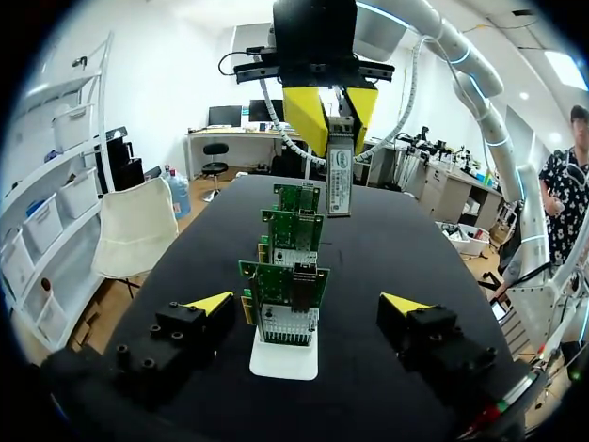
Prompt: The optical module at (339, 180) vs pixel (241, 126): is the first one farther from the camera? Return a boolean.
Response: false

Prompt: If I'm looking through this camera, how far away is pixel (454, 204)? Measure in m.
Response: 1.541 meters

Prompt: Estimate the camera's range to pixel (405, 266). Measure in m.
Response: 0.352 meters

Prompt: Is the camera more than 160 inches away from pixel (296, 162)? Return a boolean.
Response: false

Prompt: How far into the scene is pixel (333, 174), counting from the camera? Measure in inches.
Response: 4.0 inches

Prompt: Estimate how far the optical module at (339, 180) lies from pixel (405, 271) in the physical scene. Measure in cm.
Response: 33.4 centimeters

